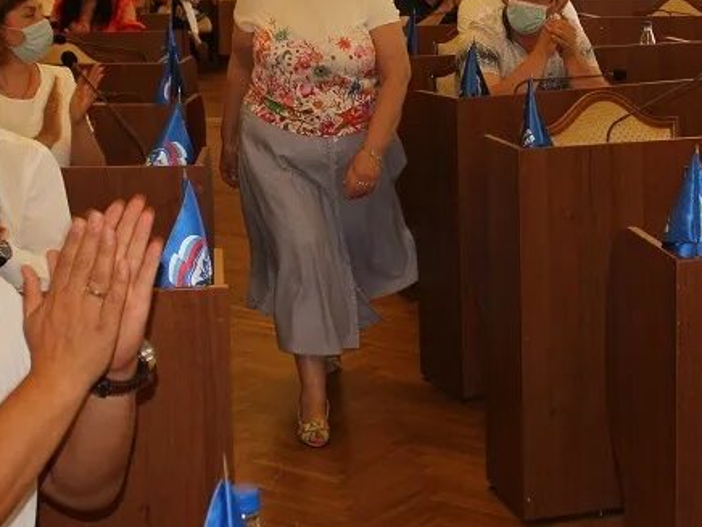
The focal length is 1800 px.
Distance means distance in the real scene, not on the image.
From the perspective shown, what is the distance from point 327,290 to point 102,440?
304cm

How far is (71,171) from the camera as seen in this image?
4740 mm

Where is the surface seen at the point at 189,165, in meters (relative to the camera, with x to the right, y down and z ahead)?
(-0.45, -0.27, 5.02)

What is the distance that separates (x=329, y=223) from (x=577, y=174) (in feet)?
3.44

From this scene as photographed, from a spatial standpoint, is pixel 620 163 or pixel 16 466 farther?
pixel 620 163

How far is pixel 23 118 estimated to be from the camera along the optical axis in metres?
5.18

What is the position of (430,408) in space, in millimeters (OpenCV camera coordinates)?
(275, 497, 6238)

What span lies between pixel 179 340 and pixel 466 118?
8.89ft

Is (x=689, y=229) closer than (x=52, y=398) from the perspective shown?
No

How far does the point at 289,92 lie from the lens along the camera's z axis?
18.5 feet

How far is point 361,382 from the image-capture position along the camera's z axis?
662 centimetres

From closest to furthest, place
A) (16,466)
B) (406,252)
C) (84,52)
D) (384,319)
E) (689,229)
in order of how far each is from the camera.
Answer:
(16,466)
(689,229)
(406,252)
(384,319)
(84,52)

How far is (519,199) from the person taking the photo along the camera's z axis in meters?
4.91

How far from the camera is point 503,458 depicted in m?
5.23

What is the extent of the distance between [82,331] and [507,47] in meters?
4.44

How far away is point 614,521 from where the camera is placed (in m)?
5.06

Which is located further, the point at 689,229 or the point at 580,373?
the point at 580,373

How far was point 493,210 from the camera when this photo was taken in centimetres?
522

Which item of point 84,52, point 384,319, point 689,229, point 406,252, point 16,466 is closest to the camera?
point 16,466

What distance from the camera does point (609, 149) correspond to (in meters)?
4.99

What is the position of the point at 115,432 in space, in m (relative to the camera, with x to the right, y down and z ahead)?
(-0.34, 0.24, 2.61)

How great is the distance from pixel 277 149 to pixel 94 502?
9.95 feet

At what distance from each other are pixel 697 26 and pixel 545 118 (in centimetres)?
416
